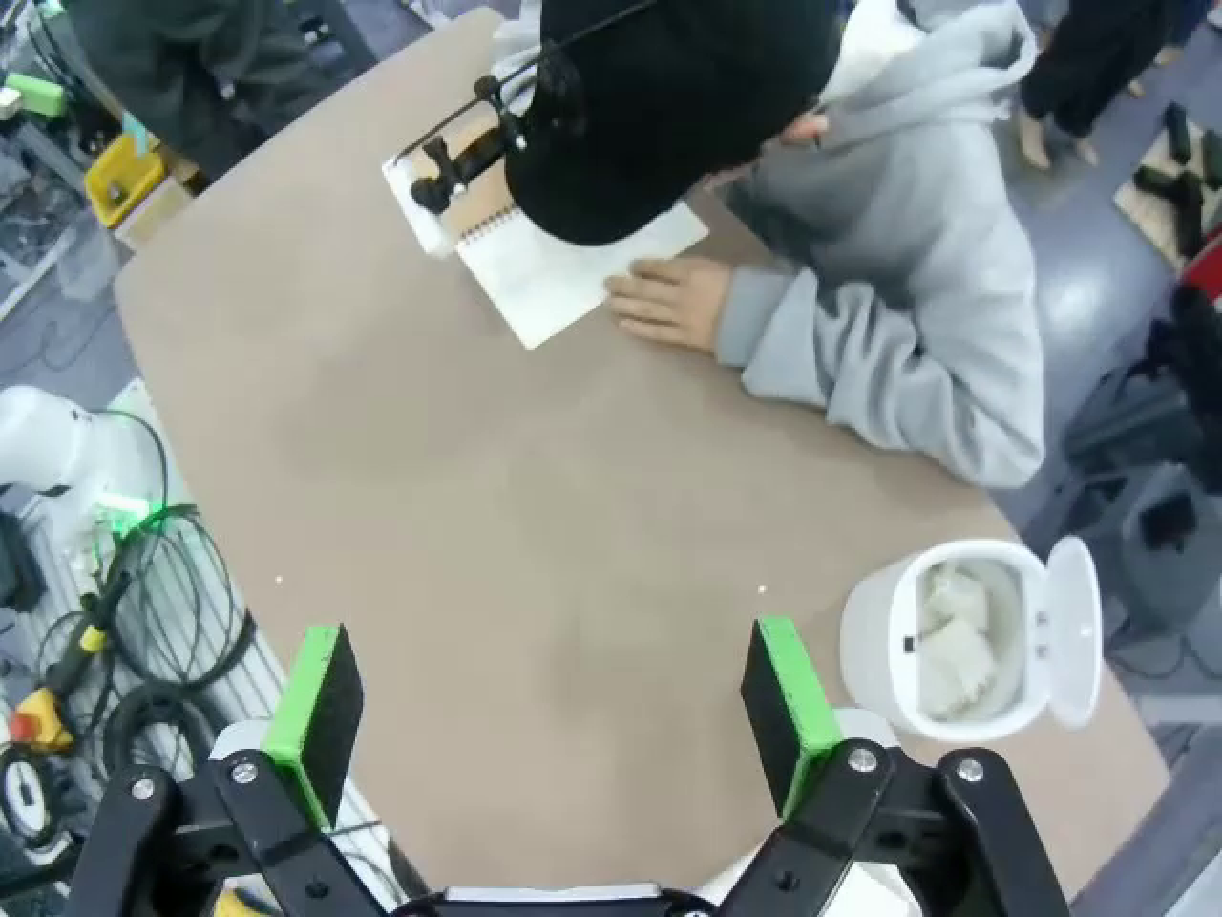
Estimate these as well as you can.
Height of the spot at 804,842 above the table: 47.7 cm.
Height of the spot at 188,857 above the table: 48.0 cm.
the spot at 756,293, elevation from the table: 6.0 cm.
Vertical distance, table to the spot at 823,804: 47.2 cm.
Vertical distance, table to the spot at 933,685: 4.8 cm.
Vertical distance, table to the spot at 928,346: 8.5 cm.
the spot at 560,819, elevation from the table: 0.0 cm.
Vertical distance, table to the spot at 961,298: 11.5 cm.
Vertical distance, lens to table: 57.2 cm.
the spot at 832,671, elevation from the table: 0.0 cm.
